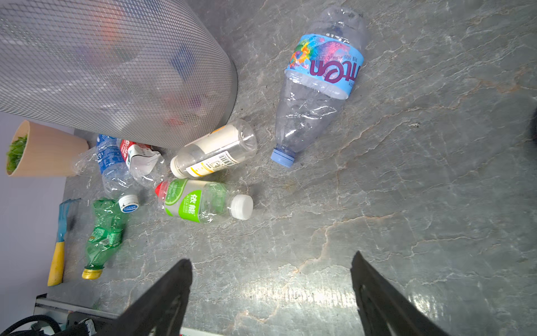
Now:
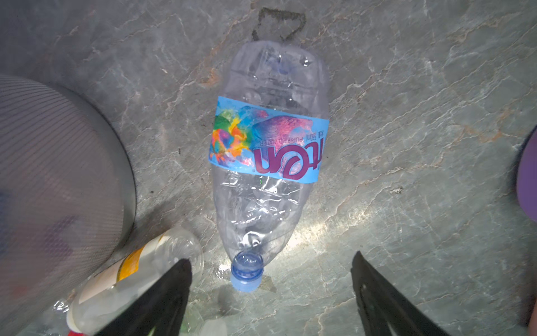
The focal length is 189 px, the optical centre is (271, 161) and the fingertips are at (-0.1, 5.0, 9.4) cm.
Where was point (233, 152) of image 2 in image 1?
[300, 60]
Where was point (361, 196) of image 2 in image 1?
[383, 126]
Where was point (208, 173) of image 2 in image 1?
[278, 99]
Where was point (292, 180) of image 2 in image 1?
[330, 83]
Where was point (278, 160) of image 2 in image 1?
[324, 69]
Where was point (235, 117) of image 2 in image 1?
[306, 42]
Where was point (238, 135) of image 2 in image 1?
[305, 51]
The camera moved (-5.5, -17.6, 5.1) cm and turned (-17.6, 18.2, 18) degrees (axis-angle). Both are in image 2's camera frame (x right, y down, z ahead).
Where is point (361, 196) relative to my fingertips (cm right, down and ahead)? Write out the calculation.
Same point in image 1: (383, 126)
Lens distortion: small
Without the rotation = (383, 126) rotated by (17.6, -18.2, -18) degrees = (297, 44)
Shift in y = 44 - 196 = -152 px
Pixels from centre = 44 - 161 = -117 px
Depth = (focal length * move down - pixels from centre * move ahead) / shift = (189 * (-17.6) - (-117) * 5.1) / (-152) = (-3326.4 - (-596.7)) / (-152) = -2729.7 / (-152) = 18.0 cm
Right of the camera ~ 8.6 cm
Down from the camera ~ 3.1 cm
From the fingertips = (right, down, depth) - fingertips = (8.6, 3.1, 18.0) - (-0.1, 5.0, 9.4) = (8.7, -1.9, 8.6) cm
Between the fingers? no
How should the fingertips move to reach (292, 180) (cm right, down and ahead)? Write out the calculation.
Same point in image 1: (330, 83)
Lens distortion: small
Without the rotation = (330, 83) rotated by (17.6, -18.2, -18) degrees = (233, -2)
Shift in y = -2 - 180 = -182 px
Pixels from centre = -2 - 161 = -163 px
Depth = (focal length * move down - pixels from centre * move ahead) / shift = (189 * (-17.6) - (-163) * 5.1) / (-182) = (-3326.4 - (-831.3)) / (-182) = -2495.1 / (-182) = 13.7 cm
Right of the camera = (x - centre x) * depth / focal length = (292 - 271) * 13.7 / 189 = 1.5 cm
Down from the camera = (y - centre y) * depth / focal length = (180 - 161) * 13.7 / 189 = 1.4 cm
From the fingertips = (right, down, depth) - fingertips = (1.5, 1.4, 13.7) - (-0.1, 5.0, 9.4) = (1.6, -3.6, 4.3) cm
Between the fingers? no
